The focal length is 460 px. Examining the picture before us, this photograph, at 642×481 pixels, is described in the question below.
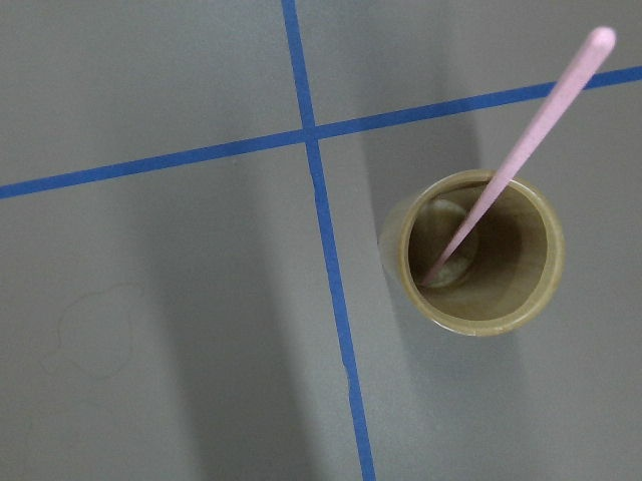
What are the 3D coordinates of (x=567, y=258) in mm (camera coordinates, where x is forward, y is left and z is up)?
(353, -187, -14)

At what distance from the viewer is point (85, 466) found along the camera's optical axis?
1.253ft

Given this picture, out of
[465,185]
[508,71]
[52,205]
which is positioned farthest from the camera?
[52,205]

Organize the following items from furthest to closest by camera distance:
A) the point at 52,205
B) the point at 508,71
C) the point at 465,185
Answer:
the point at 52,205
the point at 508,71
the point at 465,185

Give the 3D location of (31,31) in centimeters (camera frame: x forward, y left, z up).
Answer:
(36.4, 23.0, 16.4)

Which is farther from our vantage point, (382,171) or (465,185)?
(382,171)

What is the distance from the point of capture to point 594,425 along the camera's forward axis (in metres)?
0.358

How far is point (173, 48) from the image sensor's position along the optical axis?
1.179 ft

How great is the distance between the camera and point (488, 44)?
1.140 ft

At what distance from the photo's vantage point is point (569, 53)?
34.5 centimetres

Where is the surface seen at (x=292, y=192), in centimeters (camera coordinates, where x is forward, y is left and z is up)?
(36.1, 2.3, 3.6)

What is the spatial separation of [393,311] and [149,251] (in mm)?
199

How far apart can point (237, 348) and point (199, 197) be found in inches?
4.85

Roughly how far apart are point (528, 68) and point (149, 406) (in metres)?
0.396

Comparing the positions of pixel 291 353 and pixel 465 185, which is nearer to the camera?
pixel 465 185

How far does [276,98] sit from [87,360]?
260 mm

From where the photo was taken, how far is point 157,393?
0.375 m

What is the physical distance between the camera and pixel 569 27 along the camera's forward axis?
34.4cm

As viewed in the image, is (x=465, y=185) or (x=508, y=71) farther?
(x=508, y=71)

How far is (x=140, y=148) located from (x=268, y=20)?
0.460 ft

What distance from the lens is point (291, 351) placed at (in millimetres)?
368

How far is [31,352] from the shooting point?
379 millimetres

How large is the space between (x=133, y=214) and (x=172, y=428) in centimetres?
17.5
